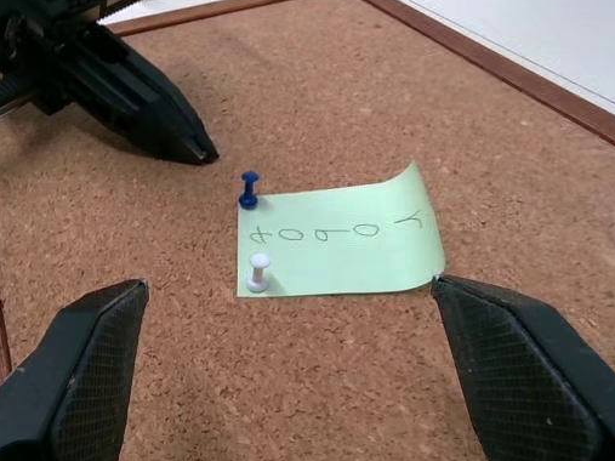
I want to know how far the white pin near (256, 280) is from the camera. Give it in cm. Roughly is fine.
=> ~16 centimeters.
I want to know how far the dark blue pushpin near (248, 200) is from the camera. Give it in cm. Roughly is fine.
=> ~19 centimeters.
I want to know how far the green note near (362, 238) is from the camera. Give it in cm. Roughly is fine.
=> ~17 centimeters.
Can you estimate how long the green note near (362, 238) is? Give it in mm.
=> ~75 millimeters.
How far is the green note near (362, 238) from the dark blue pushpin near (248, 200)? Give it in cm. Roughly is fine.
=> ~5 centimeters.
